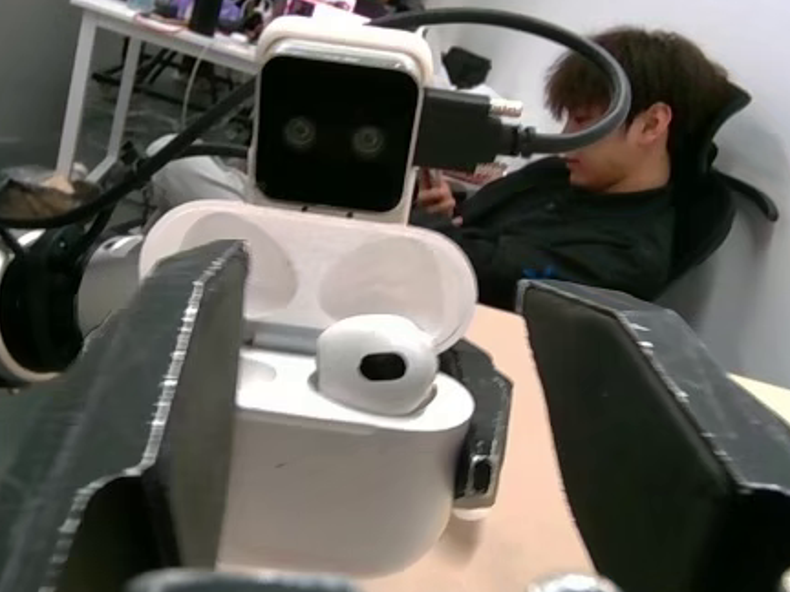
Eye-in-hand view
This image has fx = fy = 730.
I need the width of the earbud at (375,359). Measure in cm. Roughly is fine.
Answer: 2
